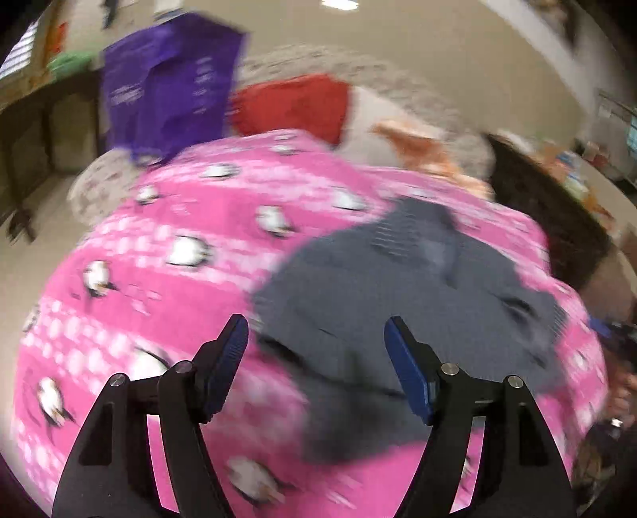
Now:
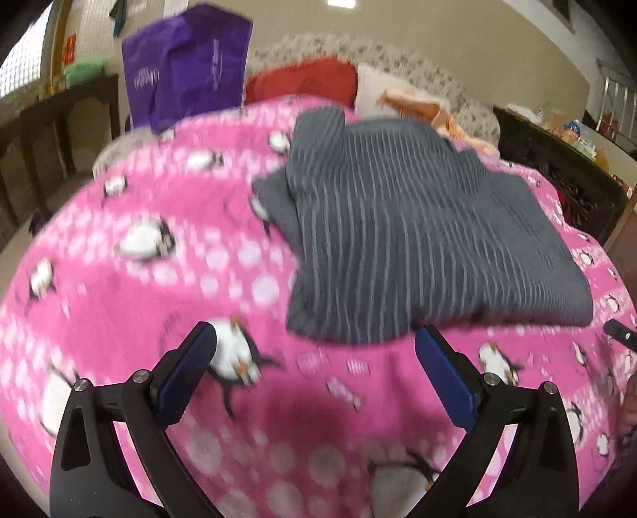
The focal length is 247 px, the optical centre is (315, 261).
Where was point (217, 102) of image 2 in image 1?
[202, 132]
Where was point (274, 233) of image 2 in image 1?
[278, 363]
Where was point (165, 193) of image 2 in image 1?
[158, 303]
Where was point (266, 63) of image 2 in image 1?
[258, 76]
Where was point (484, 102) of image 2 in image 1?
[477, 127]
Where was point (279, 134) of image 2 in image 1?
[273, 207]
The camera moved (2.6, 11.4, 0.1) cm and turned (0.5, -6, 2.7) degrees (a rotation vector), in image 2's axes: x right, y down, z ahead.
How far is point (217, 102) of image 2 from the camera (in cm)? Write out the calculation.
Match in image 1: (202, 132)
Lens distortion: too large to triangulate
Depth by eye ≈ 48.3 cm
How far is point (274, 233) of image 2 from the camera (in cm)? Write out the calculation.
Match in image 1: (278, 363)
Lens distortion: too large to triangulate
Depth by eye ≈ 19.7 cm
